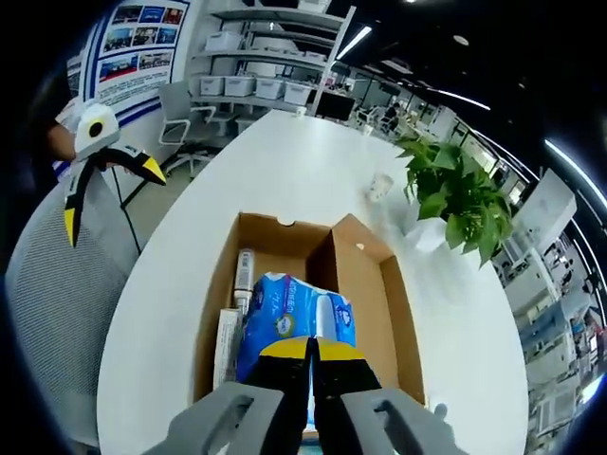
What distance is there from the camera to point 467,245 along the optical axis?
416mm

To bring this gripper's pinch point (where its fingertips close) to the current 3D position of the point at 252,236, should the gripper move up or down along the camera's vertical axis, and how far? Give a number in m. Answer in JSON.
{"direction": "up", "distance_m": 0.068}

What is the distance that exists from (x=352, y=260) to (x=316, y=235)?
72mm

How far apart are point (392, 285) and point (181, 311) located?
1.216ft

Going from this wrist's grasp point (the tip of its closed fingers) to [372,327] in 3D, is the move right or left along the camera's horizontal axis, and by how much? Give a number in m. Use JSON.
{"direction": "right", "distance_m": 0.079}

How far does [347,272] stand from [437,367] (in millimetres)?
289

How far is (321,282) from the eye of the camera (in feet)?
1.009

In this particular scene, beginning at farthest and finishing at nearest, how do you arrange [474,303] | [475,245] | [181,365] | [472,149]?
[472,149], [474,303], [475,245], [181,365]

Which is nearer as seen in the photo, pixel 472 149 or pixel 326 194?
pixel 326 194

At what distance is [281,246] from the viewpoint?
0.352m

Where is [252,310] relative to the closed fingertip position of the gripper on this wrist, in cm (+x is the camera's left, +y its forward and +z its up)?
(6.0, 2.4, 0.2)

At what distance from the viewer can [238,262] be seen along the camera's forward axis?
303mm

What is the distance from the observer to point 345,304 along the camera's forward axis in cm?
16.5

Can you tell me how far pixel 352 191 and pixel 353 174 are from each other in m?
0.137

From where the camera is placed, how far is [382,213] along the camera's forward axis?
58.2 cm

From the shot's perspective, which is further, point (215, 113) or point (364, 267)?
point (215, 113)

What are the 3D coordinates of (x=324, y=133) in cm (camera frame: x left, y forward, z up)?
(-7.1, 102.5, 63.9)

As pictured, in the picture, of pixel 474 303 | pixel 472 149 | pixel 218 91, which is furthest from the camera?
pixel 472 149

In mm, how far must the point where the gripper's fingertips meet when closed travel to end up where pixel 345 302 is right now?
43

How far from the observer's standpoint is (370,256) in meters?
0.385

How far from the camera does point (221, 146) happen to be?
188.4 cm

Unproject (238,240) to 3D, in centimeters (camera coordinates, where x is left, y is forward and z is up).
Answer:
(12.3, 31.8, 0.7)

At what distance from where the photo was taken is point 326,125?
1.183 m

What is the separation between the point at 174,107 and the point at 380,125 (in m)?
5.572

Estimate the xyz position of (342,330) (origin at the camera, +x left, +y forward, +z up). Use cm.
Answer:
(-2.3, 14.1, -6.5)

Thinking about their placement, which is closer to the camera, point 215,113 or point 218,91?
point 218,91

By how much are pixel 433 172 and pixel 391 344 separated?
38.9 cm
